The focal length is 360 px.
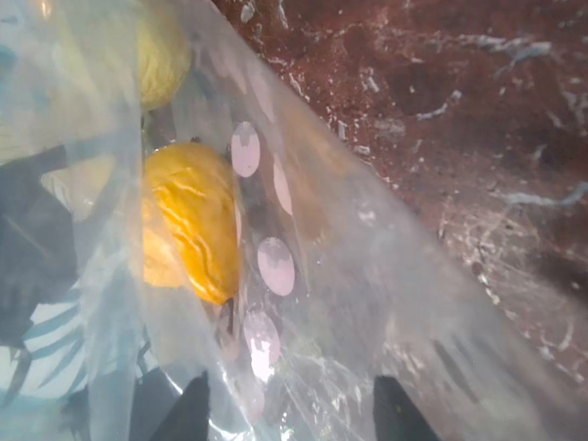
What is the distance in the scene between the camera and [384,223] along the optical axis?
0.469ft

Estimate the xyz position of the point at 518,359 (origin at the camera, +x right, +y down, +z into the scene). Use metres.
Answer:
(0.069, 0.039, 0.117)

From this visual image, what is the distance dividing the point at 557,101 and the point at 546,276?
0.144ft

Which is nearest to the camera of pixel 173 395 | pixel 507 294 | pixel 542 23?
pixel 542 23

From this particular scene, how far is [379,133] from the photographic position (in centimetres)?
12.9

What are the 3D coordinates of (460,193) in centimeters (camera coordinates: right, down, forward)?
(5.1, -0.8, 11.2)

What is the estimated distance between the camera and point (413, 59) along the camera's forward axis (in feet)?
0.357

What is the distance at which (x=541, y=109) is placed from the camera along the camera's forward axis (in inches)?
3.43

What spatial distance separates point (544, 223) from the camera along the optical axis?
9.6cm

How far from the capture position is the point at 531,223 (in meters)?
0.099

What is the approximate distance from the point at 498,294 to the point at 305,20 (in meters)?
0.113

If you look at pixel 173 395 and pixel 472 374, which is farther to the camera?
pixel 173 395

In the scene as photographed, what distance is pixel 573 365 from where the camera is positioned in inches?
4.09

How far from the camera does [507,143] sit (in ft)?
0.315

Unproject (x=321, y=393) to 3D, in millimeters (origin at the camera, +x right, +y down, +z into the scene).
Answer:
(16, 94, 224)

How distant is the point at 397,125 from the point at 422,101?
0.012 meters

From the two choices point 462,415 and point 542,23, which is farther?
point 462,415

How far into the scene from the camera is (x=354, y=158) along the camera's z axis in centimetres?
14.4

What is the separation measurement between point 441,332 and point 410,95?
0.265ft

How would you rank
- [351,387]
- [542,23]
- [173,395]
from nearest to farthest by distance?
1. [542,23]
2. [351,387]
3. [173,395]

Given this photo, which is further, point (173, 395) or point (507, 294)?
point (173, 395)

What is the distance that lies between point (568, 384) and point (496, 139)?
67 mm
